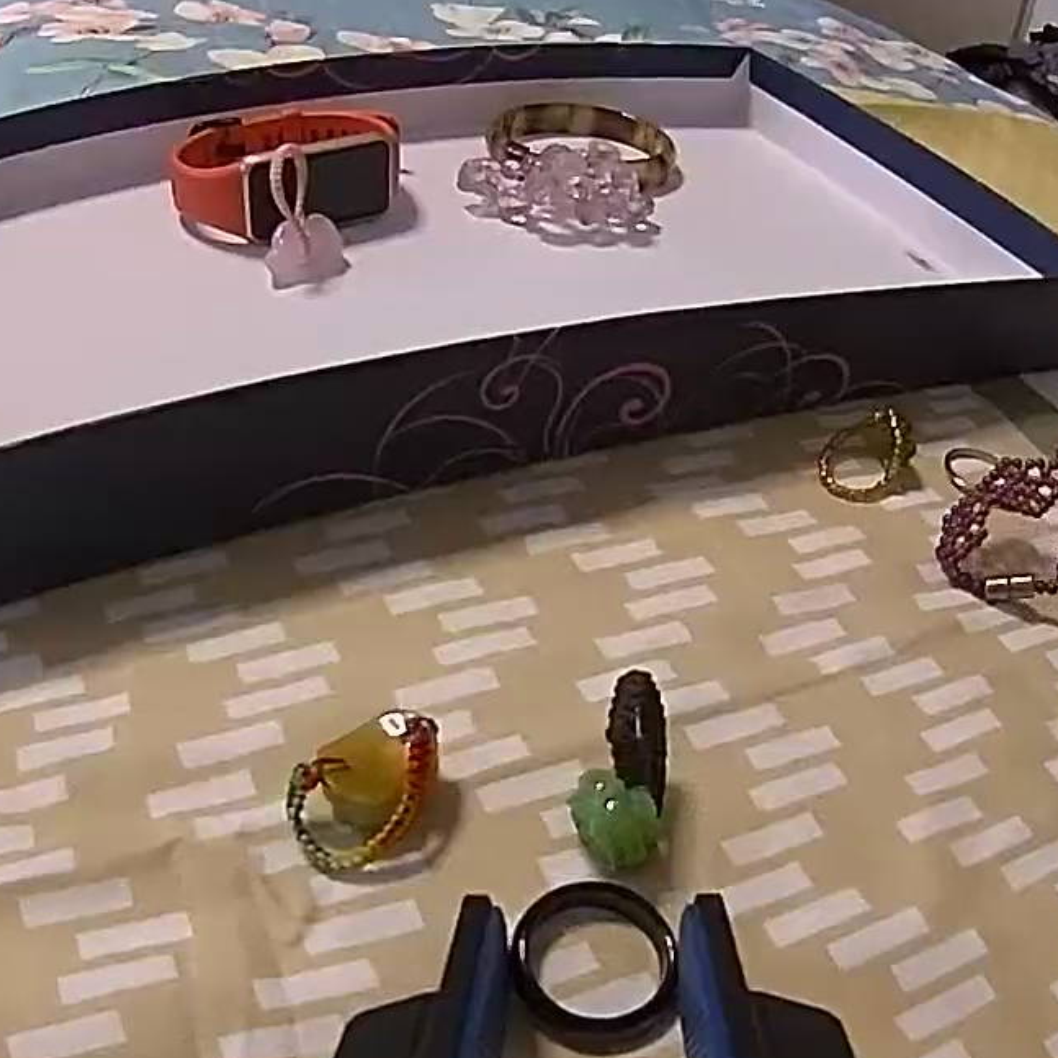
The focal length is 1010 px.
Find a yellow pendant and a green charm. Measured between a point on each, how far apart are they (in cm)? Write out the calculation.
Yellow pendant: at (375, 789), depth ≈ 13.5 cm
Green charm: at (618, 820), depth ≈ 13.5 cm
Difference in the image plane ≈ 3.3 cm
Depth difference = 13.5 − 13.5 = 0.0 cm
Total distance = √(difference in the image plane² + depth difference²) = √(3.3² + 0.0²) = 3.3 cm
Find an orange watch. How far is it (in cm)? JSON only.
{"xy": [286, 172], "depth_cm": 22.9}
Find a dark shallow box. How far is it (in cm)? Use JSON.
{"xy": [414, 421], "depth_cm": 17.3}
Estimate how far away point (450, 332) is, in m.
0.224
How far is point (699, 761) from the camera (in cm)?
15.6
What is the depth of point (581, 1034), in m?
0.124
